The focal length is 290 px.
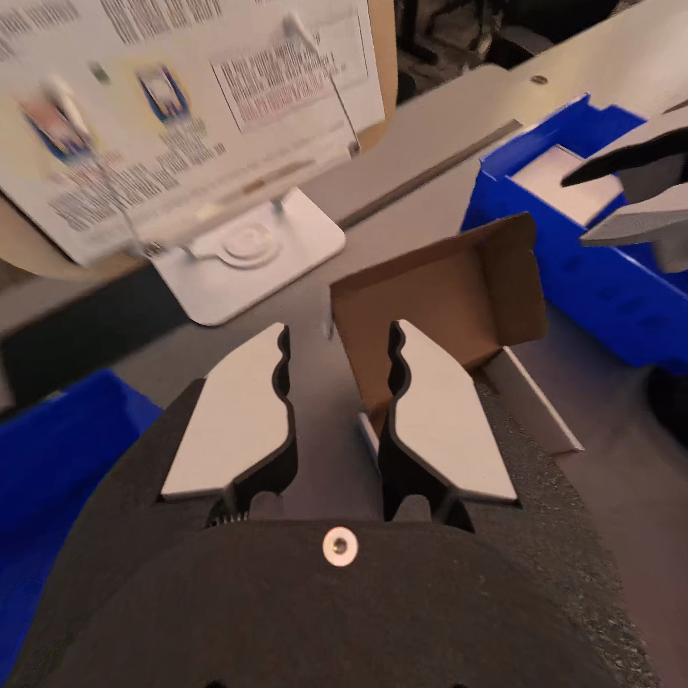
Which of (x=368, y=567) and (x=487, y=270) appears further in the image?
(x=487, y=270)

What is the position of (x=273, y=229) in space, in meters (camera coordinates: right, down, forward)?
(-0.097, -0.157, 0.395)

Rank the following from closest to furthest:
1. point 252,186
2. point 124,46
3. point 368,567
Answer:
point 368,567 → point 124,46 → point 252,186

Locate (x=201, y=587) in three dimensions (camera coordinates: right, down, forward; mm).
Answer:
(-22, 37, 44)

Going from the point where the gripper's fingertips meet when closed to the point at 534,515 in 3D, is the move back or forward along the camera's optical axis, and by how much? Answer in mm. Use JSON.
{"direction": "back", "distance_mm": 86}

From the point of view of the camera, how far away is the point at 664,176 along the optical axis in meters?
0.199

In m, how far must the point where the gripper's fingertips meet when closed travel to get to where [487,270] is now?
0.176

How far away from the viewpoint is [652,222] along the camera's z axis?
15.9 centimetres

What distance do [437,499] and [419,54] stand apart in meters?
2.740

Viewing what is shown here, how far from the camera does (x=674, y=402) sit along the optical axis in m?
0.294

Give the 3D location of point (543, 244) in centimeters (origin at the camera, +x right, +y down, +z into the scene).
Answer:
(21.9, -10.9, 31.8)

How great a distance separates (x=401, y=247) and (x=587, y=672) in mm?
400

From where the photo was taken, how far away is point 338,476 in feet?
0.913

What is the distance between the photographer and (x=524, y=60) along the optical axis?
82.0 cm

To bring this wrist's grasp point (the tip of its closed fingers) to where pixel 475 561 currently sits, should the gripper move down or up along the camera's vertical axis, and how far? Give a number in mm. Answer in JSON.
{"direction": "down", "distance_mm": 44}

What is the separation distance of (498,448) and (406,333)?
2.19 inches

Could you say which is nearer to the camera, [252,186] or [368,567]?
[368,567]

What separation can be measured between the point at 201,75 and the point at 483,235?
0.227m

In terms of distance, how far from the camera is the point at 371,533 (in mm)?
51

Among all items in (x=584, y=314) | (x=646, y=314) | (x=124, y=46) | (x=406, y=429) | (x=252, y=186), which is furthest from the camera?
(x=584, y=314)

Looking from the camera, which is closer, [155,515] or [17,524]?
[155,515]

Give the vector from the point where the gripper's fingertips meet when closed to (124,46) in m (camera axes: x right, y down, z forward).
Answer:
(-0.125, -0.162, 0.021)

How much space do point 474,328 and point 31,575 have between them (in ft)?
1.431

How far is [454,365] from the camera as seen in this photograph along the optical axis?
10.0cm

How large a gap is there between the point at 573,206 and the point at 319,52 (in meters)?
0.327

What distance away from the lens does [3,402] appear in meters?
0.301

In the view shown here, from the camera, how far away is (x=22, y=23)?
5.61 inches
